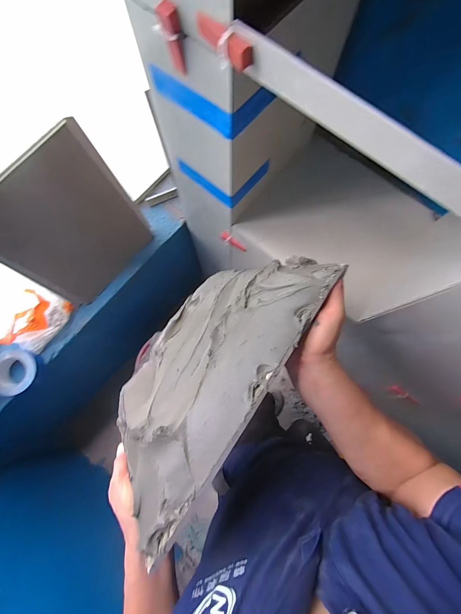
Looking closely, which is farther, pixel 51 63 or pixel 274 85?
pixel 51 63

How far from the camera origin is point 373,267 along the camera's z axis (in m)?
0.727

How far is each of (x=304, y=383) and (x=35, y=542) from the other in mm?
1076

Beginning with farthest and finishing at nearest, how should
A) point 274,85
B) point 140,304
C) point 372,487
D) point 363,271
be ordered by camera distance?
point 140,304
point 363,271
point 372,487
point 274,85

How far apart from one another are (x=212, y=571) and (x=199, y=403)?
0.158 metres

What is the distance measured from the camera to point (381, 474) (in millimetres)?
358

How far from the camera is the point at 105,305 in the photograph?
86.8 cm

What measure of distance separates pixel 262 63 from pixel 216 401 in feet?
1.153

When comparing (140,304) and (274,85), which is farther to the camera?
(140,304)

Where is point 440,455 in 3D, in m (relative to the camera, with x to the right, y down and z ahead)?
(0.545, 0.387, 0.744)

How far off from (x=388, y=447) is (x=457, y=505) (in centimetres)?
8.1

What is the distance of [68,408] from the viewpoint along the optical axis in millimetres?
1026

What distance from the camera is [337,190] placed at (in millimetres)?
679

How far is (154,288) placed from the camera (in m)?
0.978

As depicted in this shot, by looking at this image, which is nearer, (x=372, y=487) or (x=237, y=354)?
(x=237, y=354)

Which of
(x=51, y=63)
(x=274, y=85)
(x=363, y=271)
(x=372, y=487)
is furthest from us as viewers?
(x=363, y=271)

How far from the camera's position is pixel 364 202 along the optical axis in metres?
0.677

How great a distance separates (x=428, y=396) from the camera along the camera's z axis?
68.0 cm

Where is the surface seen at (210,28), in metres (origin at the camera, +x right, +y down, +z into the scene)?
(-0.020, -0.285, 0.293)

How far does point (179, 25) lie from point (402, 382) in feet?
2.704

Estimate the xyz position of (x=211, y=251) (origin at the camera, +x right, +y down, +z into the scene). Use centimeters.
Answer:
(-6.1, -18.2, 94.6)

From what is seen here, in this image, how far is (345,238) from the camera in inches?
28.87

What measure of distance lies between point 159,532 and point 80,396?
3.020ft
